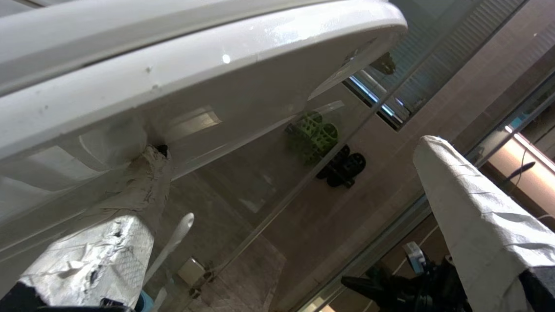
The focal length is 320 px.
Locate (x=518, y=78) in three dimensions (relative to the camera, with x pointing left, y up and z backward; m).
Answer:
(-1.031, 0.334, -1.389)

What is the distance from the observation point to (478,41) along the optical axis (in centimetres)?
142.9

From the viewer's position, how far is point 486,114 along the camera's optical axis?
1.429 meters

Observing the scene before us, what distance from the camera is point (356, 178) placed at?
1637 mm

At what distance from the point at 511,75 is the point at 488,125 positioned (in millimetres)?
230

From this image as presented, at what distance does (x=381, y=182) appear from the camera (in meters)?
1.595

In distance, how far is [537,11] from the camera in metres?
1.339

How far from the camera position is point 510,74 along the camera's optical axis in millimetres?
1401

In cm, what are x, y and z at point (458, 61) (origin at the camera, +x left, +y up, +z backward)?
(-81.6, 42.4, -145.8)

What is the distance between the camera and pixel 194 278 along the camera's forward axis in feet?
2.532

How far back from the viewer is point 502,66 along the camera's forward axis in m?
1.409

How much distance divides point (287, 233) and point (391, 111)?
836 mm

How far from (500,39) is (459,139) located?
0.455m

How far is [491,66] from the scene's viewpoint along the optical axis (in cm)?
142.2

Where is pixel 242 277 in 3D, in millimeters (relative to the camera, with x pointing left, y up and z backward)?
(159, -555, -1412)

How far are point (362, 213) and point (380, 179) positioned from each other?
7.62 inches

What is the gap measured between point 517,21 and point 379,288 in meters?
1.399

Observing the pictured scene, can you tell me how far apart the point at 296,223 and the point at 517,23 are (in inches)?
52.74

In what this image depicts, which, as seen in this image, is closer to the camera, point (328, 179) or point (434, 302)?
point (434, 302)
